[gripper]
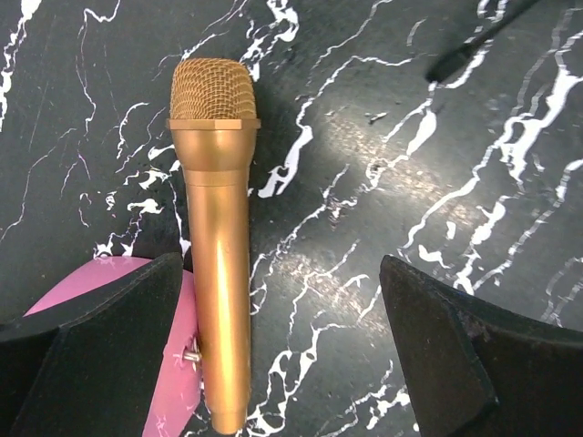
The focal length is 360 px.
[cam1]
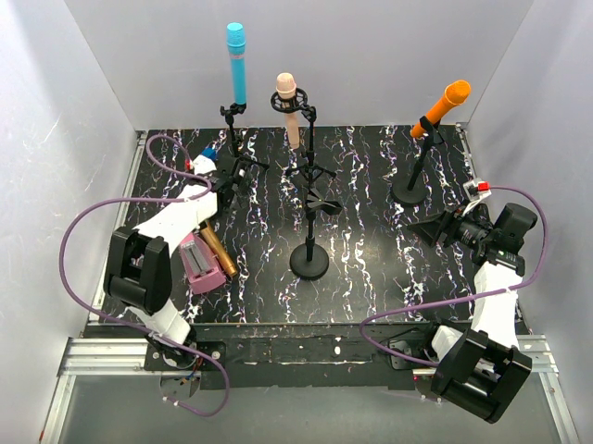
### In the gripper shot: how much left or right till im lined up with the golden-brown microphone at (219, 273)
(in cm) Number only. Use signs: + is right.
-3.6

